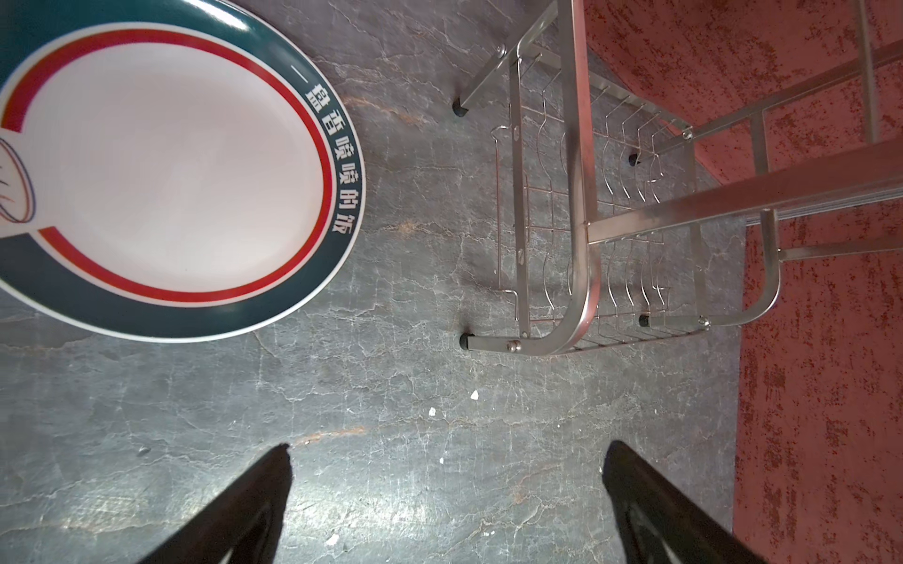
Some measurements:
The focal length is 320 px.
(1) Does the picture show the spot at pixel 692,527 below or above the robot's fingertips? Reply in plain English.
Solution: In the picture, the spot at pixel 692,527 is below the robot's fingertips.
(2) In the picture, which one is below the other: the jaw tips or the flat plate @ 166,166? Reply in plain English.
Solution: In the picture, the jaw tips are below the flat plate @ 166,166.
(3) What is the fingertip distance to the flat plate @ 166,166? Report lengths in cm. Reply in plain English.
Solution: Approximately 22.4 cm.
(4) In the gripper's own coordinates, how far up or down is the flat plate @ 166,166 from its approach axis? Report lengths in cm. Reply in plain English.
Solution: It's 5.9 cm up in the gripper's frame.
